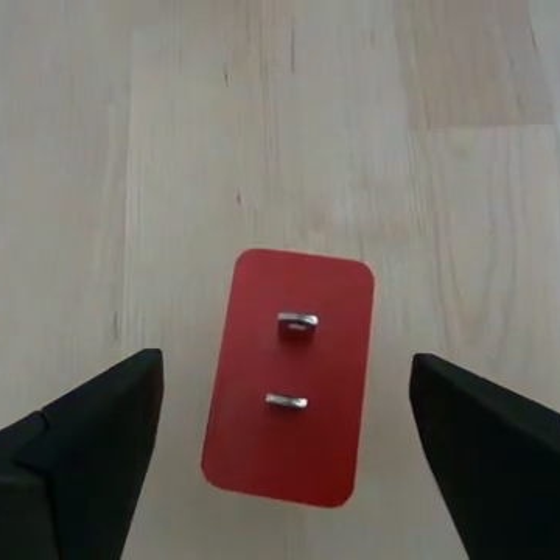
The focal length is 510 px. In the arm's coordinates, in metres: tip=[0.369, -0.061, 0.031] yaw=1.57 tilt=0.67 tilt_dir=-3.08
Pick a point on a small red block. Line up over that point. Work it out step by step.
Small red block: pixel (290, 378)
Spot straight below the gripper: (284, 373)
Gap right in the image: about 0.000 m
Gap up in the image: about -0.003 m
Image right, in the arm's axes = (cos(yaw), sin(yaw)) = (cos(1.57), sin(1.57)) = (0.001, 1.000)
Image up, in the arm's axes = (-sin(yaw), cos(yaw)) = (-1.000, 0.001)
Move = gap right * image right + gap up * image up = 0.000 * (0.001, 1.000) + (-0.003) * (-1.000, 0.001) = (0.003, 0.000) m
Goal = tip + move = (0.369, -0.061) + (0.003, 0.000) = (0.372, -0.061) m
Distance to move = sqrt(0.003^2 + 0.000^2) = 0.003 m
Lined up before moving (within 0.02 m)? 0.003 < 0.02, so yes
